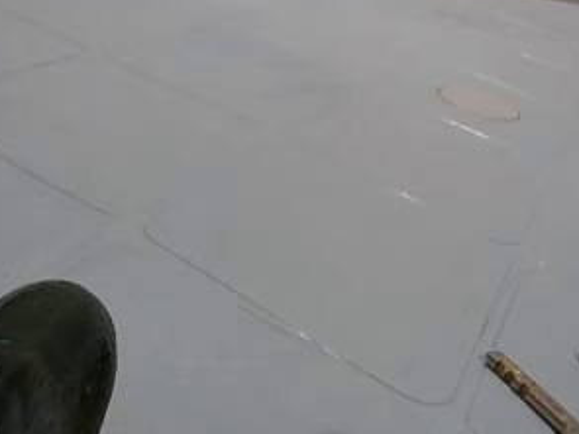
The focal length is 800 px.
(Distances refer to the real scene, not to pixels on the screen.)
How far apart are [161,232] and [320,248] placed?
5.2cm

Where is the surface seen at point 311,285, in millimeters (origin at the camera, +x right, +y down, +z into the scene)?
(7, 21, 242)

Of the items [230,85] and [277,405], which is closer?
[277,405]

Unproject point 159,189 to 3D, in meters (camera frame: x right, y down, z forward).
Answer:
(-0.044, -0.009, 0.279)

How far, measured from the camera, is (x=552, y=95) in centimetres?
50.5

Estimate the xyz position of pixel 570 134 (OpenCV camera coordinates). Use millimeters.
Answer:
(155, -45, 440)

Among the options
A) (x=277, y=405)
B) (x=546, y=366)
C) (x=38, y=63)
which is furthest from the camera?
(x=38, y=63)

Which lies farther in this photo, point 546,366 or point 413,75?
point 413,75

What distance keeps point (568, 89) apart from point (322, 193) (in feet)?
0.94

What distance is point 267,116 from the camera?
363 millimetres

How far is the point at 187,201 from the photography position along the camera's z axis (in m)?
0.28

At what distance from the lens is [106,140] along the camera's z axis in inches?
12.01

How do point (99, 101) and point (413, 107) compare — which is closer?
point (99, 101)

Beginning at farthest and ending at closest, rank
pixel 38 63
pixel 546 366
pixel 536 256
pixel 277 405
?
1. pixel 38 63
2. pixel 536 256
3. pixel 546 366
4. pixel 277 405

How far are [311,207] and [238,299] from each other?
0.238 ft

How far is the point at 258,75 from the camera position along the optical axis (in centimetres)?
41.3

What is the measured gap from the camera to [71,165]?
0.920 ft

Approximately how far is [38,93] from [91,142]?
5.0 centimetres

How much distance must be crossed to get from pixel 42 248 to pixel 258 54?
24.6 centimetres

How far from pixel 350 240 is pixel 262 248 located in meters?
0.03

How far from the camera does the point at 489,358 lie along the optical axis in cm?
22.4

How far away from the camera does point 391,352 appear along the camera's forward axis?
21.9 centimetres

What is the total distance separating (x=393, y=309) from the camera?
239 millimetres
